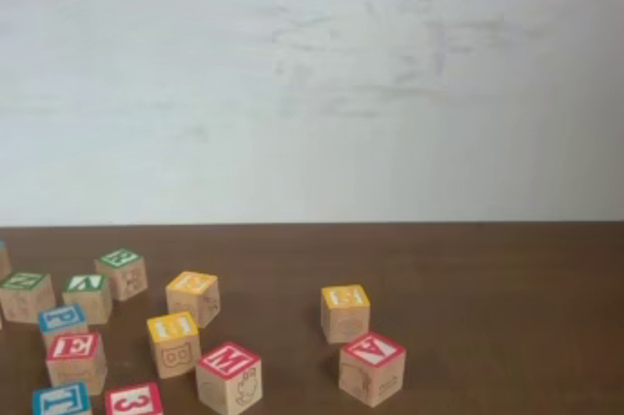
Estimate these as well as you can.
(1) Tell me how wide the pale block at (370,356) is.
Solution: 3.9 centimetres
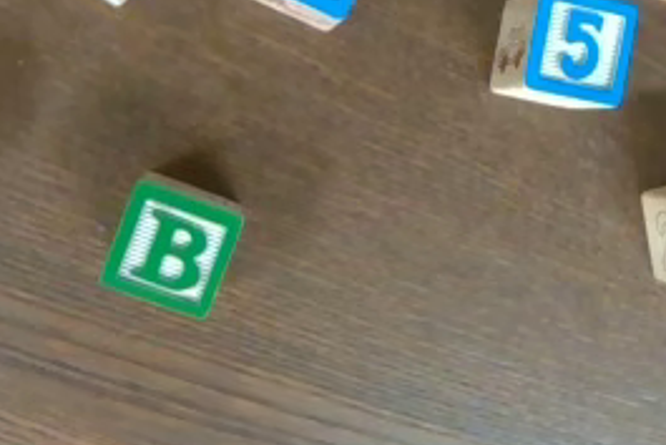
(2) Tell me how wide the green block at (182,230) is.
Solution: 2.9 centimetres
